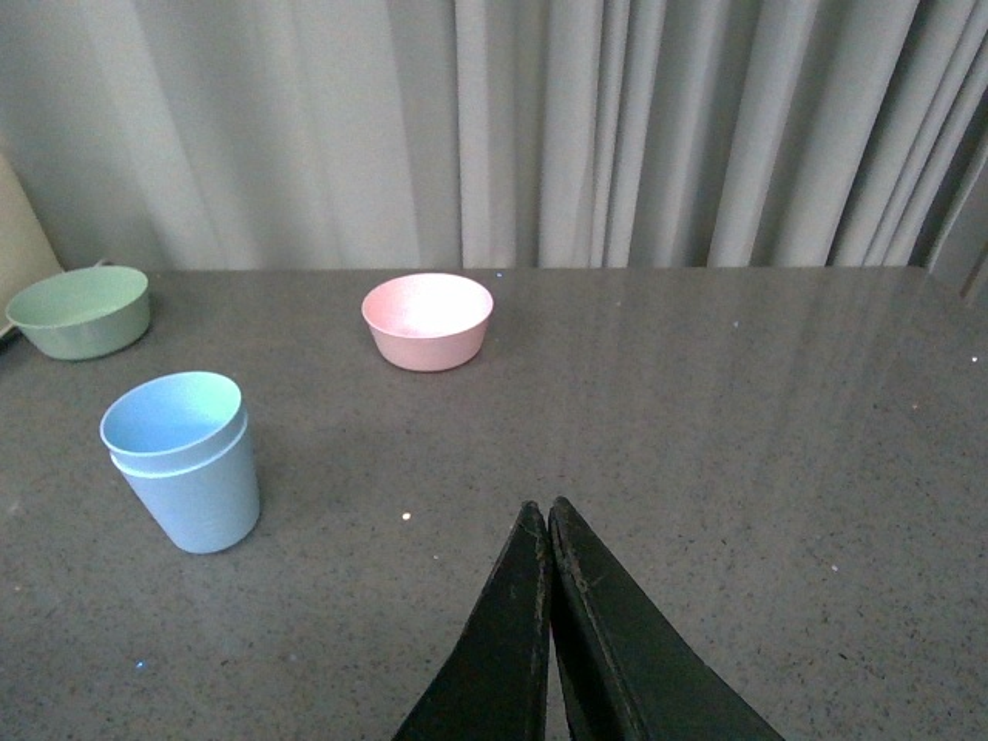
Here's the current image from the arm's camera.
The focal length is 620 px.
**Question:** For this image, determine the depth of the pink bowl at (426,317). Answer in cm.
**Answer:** It's roughly 61.5 cm from the lens.

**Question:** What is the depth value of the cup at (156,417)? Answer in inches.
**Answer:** It's roughly 15.1 in from the lens.

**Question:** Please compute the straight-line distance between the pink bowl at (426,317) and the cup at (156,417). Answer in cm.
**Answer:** ~28.6 cm

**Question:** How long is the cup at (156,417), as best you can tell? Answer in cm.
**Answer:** Estimated 11.4 cm.

